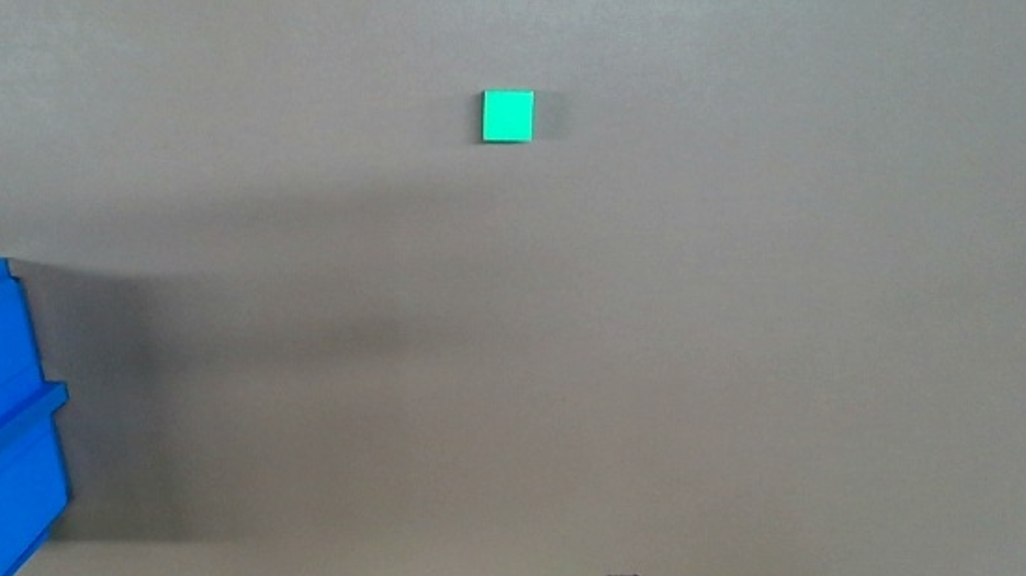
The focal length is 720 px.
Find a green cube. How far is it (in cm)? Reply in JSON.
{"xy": [506, 105], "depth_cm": 51.9}
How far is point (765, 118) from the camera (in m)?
0.535
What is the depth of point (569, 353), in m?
0.608
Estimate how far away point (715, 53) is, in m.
0.522
